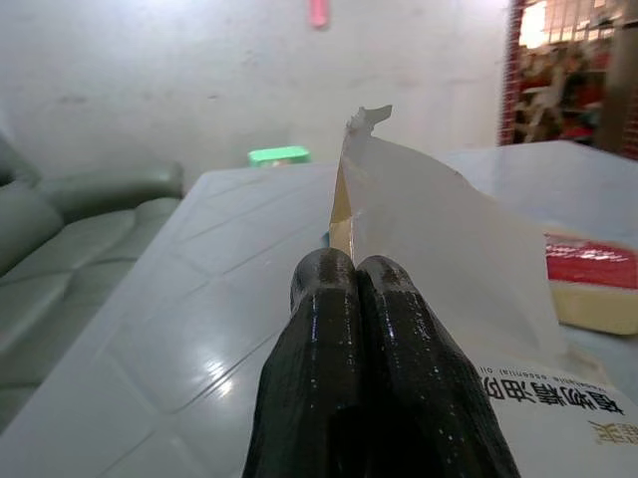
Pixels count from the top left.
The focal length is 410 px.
Relative to the camera, the point at (142, 286) sits at a depth of 40 centimetres.
The z-distance from the camera to the point at (236, 175) is 86 centimetres.
In the real scene, the point at (236, 175) and the point at (370, 210) are separated by 76 centimetres, point to point.
The real-world distance between the point at (151, 338) and the point at (590, 309) is approximately 32 centimetres.
The point at (231, 309) sits 35 centimetres from the camera.
